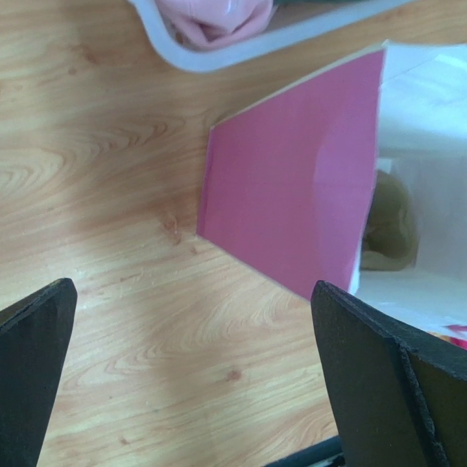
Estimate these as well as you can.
**Looking at this frame, should the TCP go left to align with the white basket at 303,20? (Y/N)**
N

**How far do the fingertips need to slide left or right to match up with the bag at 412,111? Report lengths in m. Leave out the unit. Use signs: + is right.**
0.122

**What forward distance along the gripper's pointing direction separates the fingertips from the white basket at 303,20? Report lengths in m. Leave out the unit.**
0.255

